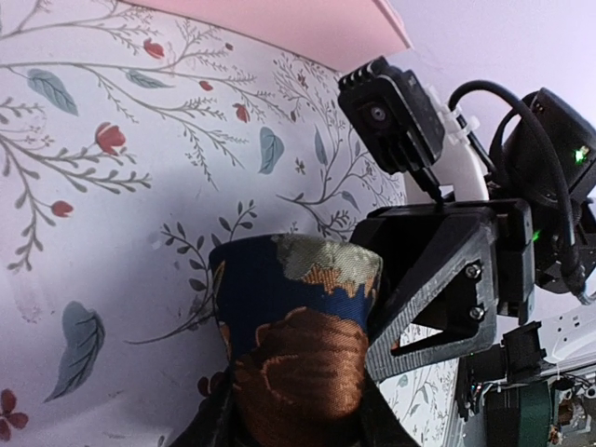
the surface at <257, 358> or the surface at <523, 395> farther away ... the surface at <523, 395>
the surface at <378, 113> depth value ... 13.3 cm
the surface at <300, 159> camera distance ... 18.9 cm
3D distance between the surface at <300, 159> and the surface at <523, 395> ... 80.6 cm
